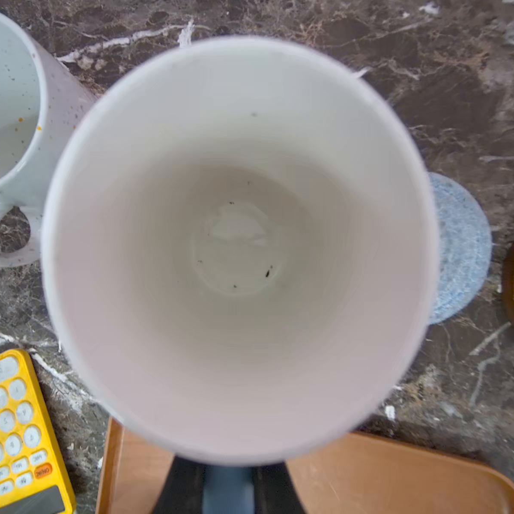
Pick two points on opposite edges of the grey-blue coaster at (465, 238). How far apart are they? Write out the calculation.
True span ≈ 8.2 cm
Opposite edges: (460, 186), (460, 309)
Apparent span = 309 − 186 = 123 px
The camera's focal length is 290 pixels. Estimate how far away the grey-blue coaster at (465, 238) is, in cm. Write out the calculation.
Depth = focal length × true span ÷ apparent span = 290 × 8.2 ÷ 123 = 19.3 cm
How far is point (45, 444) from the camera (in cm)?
24.2
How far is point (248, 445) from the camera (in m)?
0.061
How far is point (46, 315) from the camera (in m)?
0.257
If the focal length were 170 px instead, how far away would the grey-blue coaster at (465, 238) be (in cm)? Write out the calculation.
Depth = focal length × true span ÷ apparent span = 170 × 8.2 ÷ 123 = 11.3 cm
